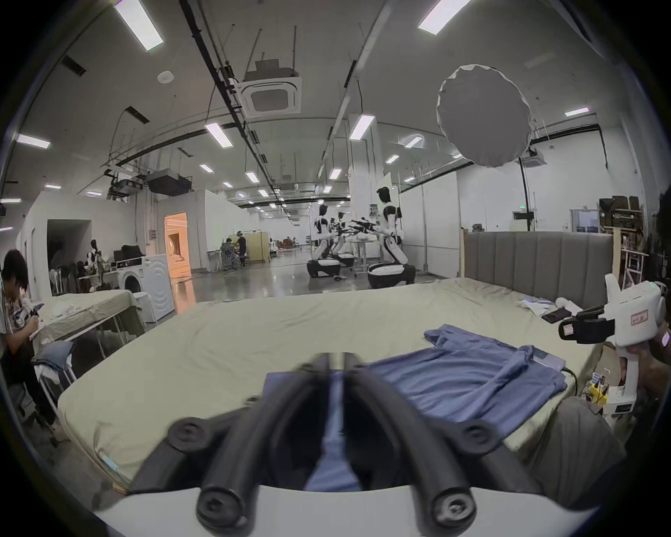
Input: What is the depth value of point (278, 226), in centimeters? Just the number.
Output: 825.8
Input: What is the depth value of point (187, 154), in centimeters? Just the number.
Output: 609.2
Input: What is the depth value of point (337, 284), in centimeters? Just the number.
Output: 356.5
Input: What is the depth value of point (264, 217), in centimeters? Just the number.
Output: 811.9
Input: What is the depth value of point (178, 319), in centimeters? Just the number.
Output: 81.4
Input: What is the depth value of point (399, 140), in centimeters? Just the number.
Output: 706.3
